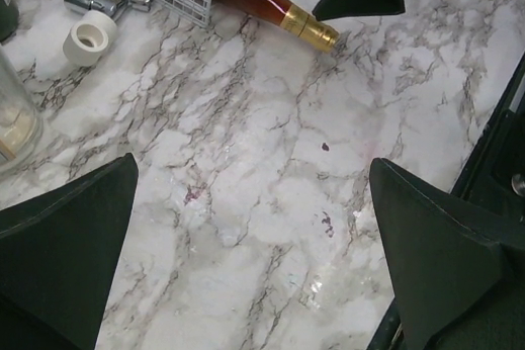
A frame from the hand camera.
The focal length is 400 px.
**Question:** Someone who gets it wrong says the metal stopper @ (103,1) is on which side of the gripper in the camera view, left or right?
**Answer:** right

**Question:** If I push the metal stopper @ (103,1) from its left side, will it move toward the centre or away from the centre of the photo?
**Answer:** toward the centre

